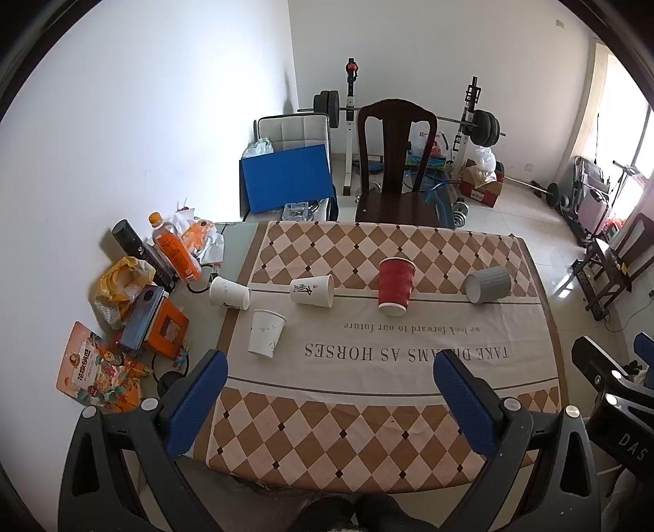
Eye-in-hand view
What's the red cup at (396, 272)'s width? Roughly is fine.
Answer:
77 mm.
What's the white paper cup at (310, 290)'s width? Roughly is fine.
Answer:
59 mm.
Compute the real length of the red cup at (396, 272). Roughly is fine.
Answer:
129 mm.
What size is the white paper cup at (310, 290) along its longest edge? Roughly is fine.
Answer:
97 mm.
